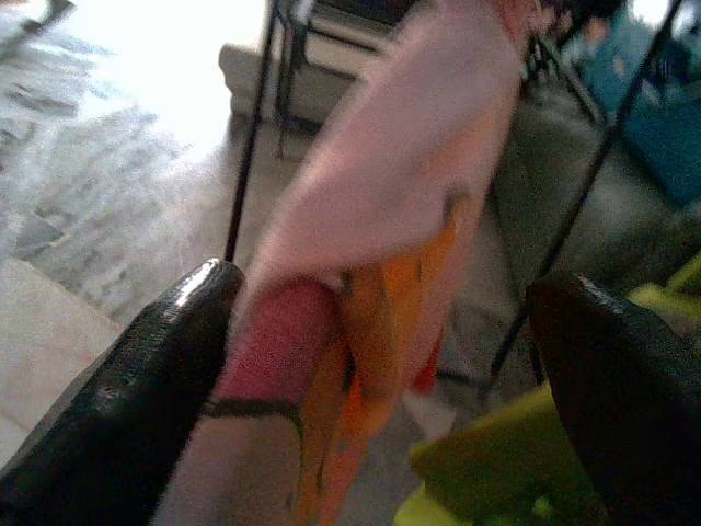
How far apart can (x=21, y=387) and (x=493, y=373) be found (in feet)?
2.72

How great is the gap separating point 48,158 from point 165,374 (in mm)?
1138

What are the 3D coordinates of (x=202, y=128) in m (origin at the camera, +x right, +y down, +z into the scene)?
(-0.396, -0.347, 1.185)

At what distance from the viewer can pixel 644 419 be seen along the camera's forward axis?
0.204ft

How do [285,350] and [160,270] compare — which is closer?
[285,350]

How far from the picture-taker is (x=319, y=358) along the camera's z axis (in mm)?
64

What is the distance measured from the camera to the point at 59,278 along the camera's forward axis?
798 millimetres

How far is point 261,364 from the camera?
61mm

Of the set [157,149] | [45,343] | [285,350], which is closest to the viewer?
[285,350]

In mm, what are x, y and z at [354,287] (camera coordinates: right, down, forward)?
(1, 4, 67)

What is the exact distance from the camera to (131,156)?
1.04 metres

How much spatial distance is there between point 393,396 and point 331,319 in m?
0.03

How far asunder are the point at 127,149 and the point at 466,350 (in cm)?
90.7

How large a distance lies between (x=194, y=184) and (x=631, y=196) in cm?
91.7

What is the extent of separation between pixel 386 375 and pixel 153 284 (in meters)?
0.85

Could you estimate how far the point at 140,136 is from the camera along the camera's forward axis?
3.604 feet

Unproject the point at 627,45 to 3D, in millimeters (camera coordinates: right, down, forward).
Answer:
(599, -459, 951)

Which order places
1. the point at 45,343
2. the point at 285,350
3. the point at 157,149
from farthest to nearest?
the point at 157,149 > the point at 45,343 > the point at 285,350

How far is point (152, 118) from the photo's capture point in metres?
1.16

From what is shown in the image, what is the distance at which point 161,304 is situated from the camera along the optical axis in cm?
7.2

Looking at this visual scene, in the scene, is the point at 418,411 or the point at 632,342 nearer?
the point at 632,342

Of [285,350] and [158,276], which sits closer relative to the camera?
[285,350]

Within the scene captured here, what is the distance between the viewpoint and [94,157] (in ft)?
3.32
